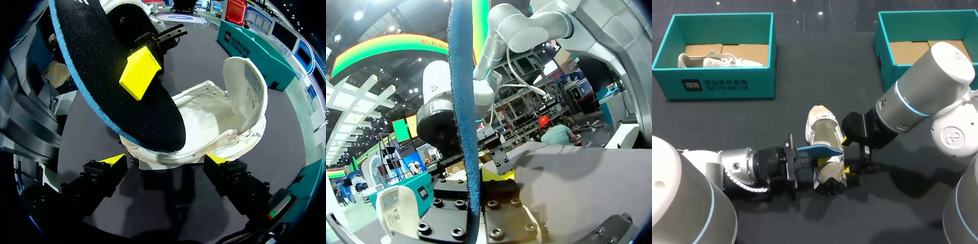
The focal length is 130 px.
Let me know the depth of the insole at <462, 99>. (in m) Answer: Its depth is about 0.052 meters.
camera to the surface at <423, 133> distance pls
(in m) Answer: 0.153 meters or so.
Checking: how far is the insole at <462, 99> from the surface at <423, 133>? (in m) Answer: They're about 0.129 meters apart.
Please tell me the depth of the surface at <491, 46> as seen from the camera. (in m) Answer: About 0.429 meters.
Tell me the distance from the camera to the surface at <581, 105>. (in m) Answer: Close to 3.501 meters.
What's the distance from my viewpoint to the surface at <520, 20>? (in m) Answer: 0.278 meters or so.
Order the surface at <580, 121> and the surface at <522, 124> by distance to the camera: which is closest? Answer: The surface at <522, 124>, by the look of it.
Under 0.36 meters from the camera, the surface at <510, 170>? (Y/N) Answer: Y
